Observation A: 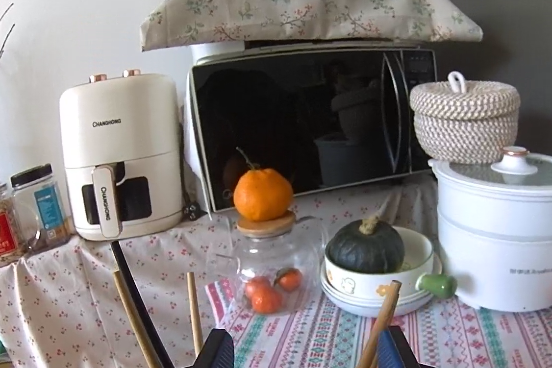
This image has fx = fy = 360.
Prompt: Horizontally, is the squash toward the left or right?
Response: right

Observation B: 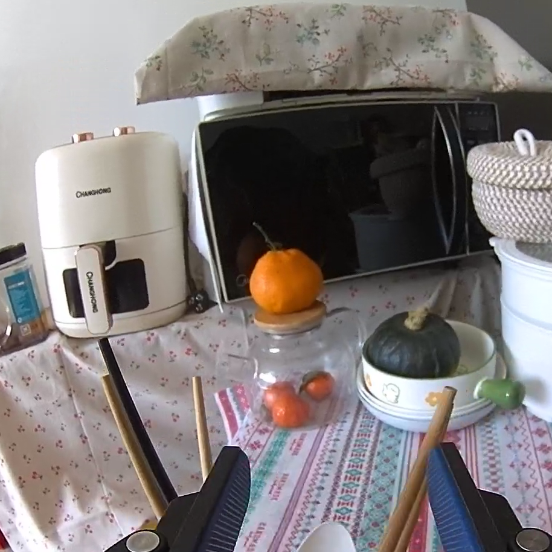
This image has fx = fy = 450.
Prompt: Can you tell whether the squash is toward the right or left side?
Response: right

